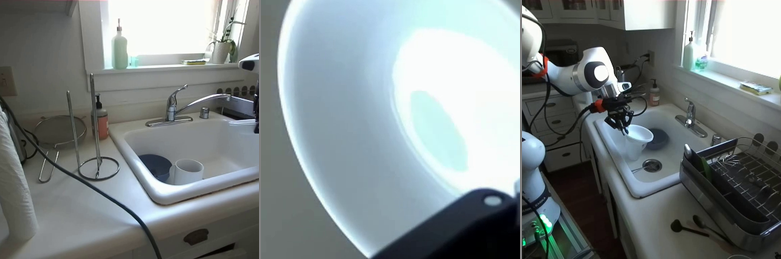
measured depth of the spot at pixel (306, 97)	8.4 inches
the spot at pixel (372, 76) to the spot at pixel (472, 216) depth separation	3.9 inches
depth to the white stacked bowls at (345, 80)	8.4 inches
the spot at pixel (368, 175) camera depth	8.9 inches
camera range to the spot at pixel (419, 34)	7.5 inches
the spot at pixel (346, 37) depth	7.8 inches
